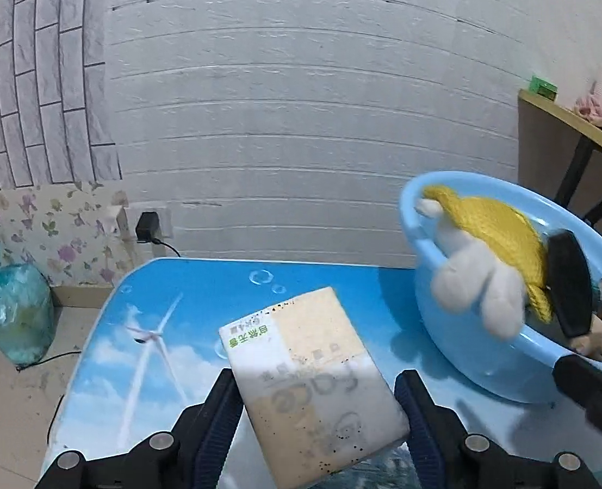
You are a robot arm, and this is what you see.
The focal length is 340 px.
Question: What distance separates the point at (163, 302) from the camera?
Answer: 10.6in

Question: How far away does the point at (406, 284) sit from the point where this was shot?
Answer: 12.0in

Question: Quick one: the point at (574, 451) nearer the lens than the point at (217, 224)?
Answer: yes

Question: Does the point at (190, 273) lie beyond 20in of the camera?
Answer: no

